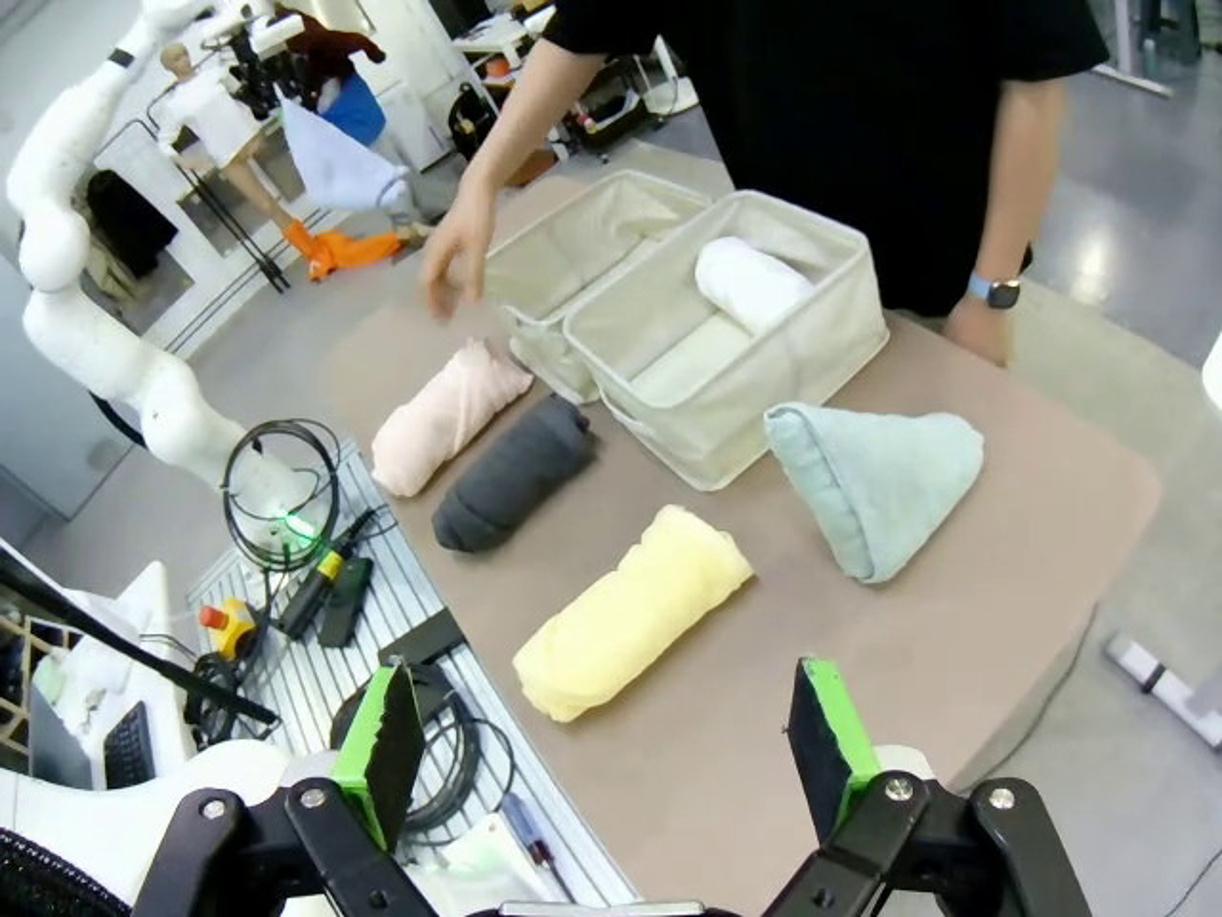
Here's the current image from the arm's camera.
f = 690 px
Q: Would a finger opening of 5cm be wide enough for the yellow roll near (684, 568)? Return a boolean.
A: false
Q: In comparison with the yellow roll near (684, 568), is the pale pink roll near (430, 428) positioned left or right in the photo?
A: left
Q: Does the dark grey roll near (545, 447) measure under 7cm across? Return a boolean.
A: false
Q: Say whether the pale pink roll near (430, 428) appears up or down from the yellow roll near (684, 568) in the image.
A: up
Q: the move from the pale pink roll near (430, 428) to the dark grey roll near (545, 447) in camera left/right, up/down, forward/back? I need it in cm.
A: right: 15.3cm; down: 2.8cm; back: 9.1cm
